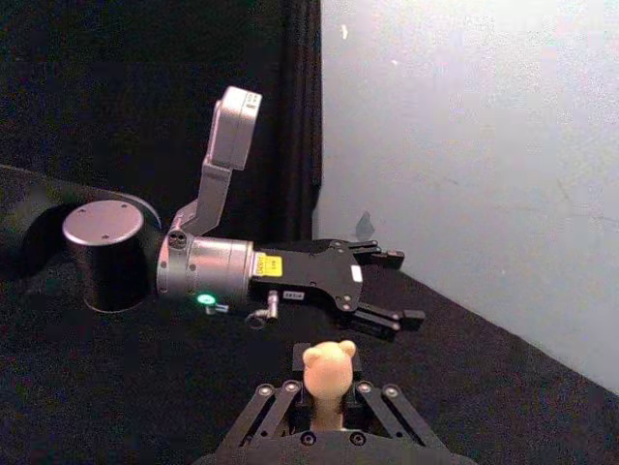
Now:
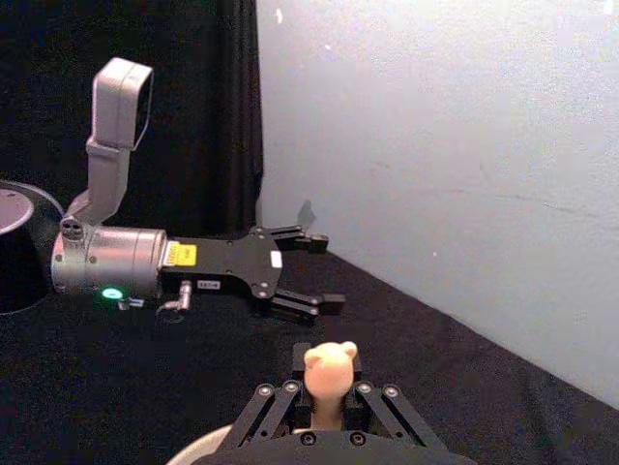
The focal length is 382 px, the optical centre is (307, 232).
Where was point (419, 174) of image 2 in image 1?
[489, 191]
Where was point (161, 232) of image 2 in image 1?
[250, 244]
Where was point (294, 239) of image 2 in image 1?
[370, 254]
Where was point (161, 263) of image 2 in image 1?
[251, 273]
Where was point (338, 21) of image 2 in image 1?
[407, 37]
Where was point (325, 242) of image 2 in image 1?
[401, 258]
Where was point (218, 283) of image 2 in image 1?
[302, 294]
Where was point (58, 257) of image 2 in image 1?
[163, 263]
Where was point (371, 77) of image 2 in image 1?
[441, 92]
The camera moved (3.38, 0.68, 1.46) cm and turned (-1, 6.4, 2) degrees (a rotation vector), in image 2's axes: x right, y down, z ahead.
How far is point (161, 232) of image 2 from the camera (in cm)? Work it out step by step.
Same point in image 1: (250, 244)
Lens distortion: small
Corrected for the turn = (250, 244) rotated by (1, -6.4, -2) degrees = (206, 240)
Parallax in x = 206 - 161 = 45 px
Pixels from centre = 206 - 307 = -101 px
Depth = (focal length * move right - pixels from centre * move ahead) / parallax = (382 * 3.38 - (-101) * 1.46) / 45 = (1291.16 - (-147.46)) / 45 = 1438.62 / 45 = 32.0 cm
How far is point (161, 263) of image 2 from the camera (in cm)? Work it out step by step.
Same point in image 1: (251, 273)
Lens distortion: small
Corrected for the turn = (251, 273) rotated by (1, -6.4, -2) degrees = (208, 270)
Parallax in x = 208 - 161 = 47 px
Pixels from centre = 208 - 307 = -99 px
Depth = (focal length * move right - pixels from centre * move ahead) / parallax = (382 * 3.38 - (-99) * 1.46) / 47 = (1291.16 - (-144.54)) / 47 = 1435.7 / 47 = 30.5 cm
